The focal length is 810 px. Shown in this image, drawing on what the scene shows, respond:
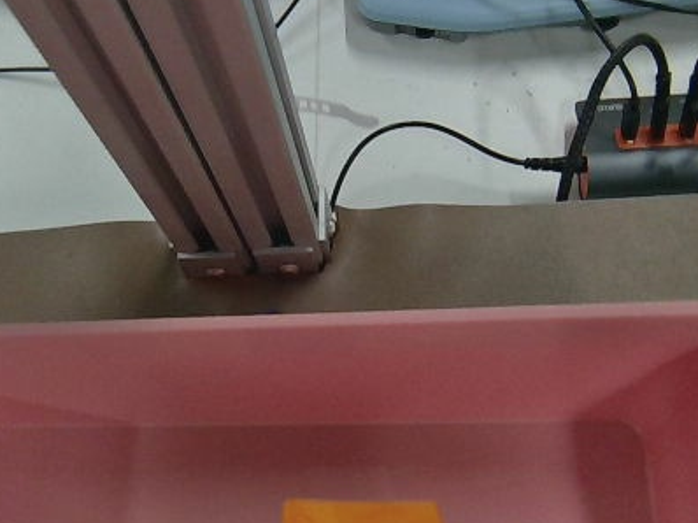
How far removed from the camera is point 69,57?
0.749 feet

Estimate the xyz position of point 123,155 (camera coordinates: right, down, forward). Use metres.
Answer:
(-0.077, -0.036, 0.277)

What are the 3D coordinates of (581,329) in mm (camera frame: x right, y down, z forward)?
(69, 20, 246)

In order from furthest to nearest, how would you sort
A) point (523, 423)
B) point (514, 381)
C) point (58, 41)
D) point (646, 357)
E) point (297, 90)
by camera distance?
point (297, 90) → point (523, 423) → point (514, 381) → point (646, 357) → point (58, 41)

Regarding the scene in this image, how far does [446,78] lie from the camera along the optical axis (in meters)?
0.53

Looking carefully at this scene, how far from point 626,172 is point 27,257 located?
0.32 metres

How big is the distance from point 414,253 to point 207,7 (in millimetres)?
174

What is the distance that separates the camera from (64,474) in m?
0.33

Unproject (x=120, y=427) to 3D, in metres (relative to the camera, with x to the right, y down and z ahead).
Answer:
(-0.098, 0.071, 0.340)

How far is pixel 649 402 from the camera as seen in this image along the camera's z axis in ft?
0.97

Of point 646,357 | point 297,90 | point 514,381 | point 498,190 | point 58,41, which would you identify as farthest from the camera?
point 297,90

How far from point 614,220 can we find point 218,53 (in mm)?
204

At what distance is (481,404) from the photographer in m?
0.31

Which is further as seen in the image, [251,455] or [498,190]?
[498,190]

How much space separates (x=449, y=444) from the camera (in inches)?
12.82

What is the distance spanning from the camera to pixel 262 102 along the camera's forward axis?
0.25 meters

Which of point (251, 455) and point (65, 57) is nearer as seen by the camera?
point (65, 57)

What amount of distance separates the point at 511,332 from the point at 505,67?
318mm

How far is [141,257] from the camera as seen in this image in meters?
0.37

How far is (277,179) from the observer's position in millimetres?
294

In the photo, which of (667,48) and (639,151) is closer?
(639,151)
